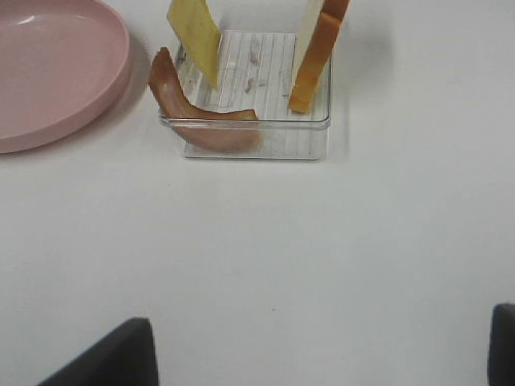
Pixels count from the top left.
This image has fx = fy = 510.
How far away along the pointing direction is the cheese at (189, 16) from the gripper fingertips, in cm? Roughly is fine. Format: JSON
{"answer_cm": 39}
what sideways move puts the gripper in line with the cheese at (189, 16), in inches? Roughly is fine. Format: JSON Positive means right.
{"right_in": -4}
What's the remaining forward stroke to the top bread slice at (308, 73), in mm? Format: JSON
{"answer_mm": 336}
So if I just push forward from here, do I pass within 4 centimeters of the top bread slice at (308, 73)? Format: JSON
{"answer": true}
